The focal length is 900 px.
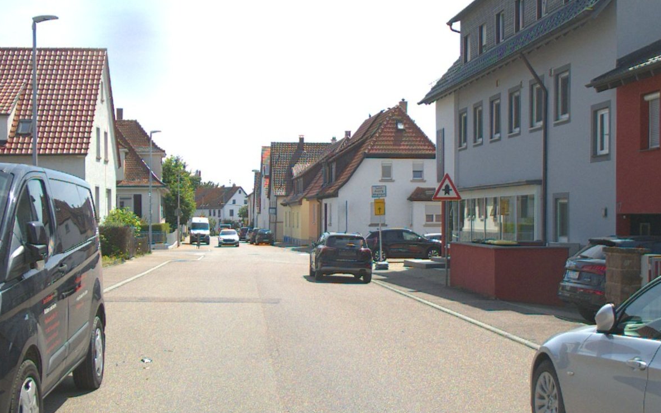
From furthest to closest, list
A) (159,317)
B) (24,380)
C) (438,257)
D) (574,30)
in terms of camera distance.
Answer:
1. (438,257)
2. (574,30)
3. (159,317)
4. (24,380)

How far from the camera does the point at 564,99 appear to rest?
82.2 ft

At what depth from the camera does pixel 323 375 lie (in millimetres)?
9702

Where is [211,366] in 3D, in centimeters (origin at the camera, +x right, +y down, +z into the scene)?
(-135, 174, 1019)

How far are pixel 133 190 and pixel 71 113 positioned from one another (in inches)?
1039

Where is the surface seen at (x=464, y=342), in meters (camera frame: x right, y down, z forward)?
(1.95, 1.90, 13.22)

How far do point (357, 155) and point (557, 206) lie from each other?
38.7m

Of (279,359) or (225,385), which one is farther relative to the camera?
(279,359)

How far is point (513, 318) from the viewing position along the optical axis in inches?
652

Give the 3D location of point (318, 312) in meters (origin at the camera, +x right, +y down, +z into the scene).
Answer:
(-0.23, 1.96, 17.44)

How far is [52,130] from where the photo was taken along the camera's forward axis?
1560 inches

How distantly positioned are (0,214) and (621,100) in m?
18.0

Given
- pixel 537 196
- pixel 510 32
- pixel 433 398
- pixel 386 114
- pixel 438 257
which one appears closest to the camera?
pixel 433 398

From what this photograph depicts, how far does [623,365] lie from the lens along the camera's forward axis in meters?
5.53

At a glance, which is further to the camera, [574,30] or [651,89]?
[574,30]

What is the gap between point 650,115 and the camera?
20.3 meters

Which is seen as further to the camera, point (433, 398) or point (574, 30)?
point (574, 30)

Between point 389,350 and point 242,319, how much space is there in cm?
425

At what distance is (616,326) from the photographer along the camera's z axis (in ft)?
19.1

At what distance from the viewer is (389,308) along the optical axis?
19.0 metres

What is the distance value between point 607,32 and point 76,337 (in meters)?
17.8

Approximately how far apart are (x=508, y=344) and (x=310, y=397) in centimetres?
581

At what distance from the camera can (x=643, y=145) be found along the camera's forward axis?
20349 mm
